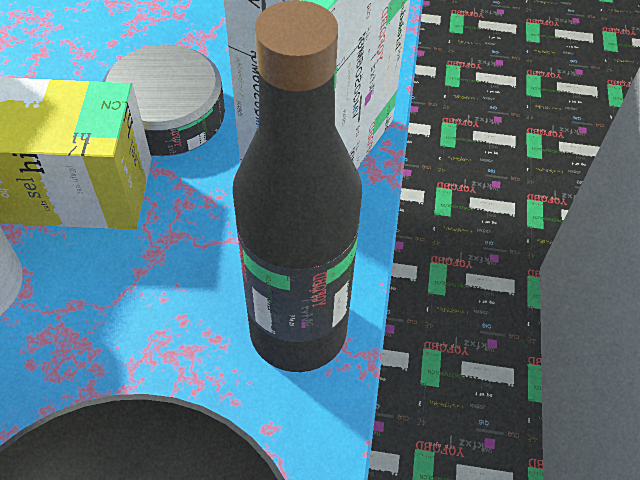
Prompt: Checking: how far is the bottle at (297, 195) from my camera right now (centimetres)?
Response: 31.4 cm.

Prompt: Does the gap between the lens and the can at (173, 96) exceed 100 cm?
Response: Nope.

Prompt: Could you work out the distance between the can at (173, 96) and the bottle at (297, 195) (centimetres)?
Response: 23.9 cm.

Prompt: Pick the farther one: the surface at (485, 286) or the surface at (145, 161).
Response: The surface at (485, 286).

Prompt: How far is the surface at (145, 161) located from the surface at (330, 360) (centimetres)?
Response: 19.0 cm.

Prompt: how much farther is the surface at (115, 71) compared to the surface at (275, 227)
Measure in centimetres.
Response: 20.6 cm.

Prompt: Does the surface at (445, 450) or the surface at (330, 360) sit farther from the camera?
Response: The surface at (445, 450).

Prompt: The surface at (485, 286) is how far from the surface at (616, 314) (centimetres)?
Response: 49.3 cm.

